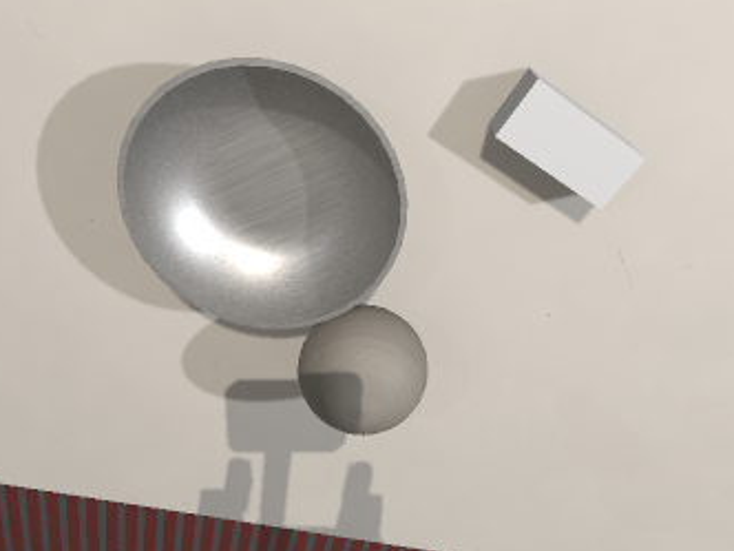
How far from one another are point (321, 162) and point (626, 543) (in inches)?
13.48

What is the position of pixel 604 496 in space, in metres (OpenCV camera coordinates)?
(0.159, 0.148, 0.423)

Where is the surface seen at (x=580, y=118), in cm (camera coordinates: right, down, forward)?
(9.1, -6.6, 28.2)

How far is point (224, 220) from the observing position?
33.0 centimetres

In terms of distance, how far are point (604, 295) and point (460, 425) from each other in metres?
0.118

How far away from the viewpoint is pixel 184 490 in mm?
431

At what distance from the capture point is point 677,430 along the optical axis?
39.2 cm

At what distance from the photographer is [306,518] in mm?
442

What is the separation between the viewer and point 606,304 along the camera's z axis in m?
0.350

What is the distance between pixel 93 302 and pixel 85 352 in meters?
0.037

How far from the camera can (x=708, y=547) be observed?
44.5 cm

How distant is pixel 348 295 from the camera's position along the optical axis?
0.316 meters

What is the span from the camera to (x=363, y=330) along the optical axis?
31.1 centimetres
